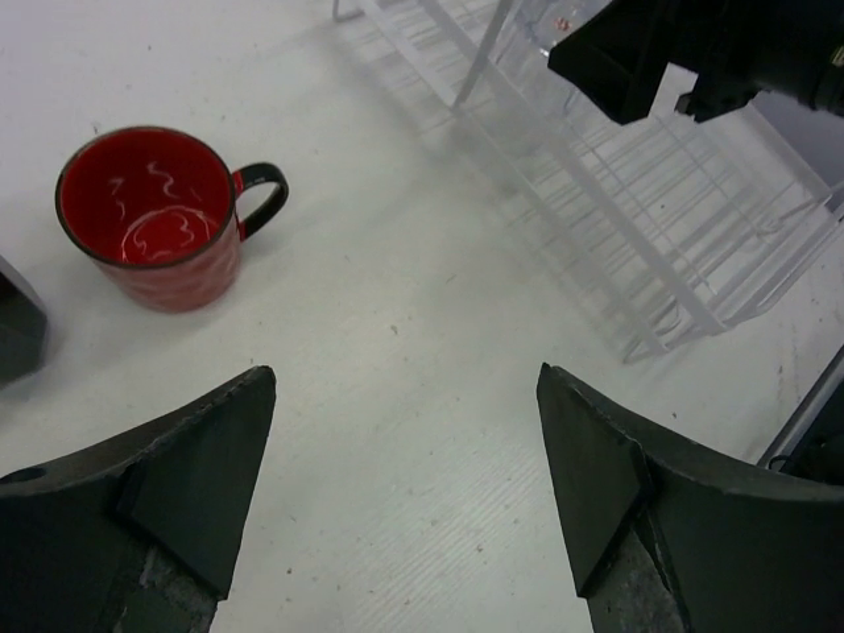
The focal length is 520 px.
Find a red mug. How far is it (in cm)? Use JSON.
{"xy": [145, 194], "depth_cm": 33.0}
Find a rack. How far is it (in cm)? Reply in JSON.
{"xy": [690, 224], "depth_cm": 48.7}
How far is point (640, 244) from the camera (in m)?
0.334
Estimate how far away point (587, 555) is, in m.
0.109
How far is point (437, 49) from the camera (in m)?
0.474
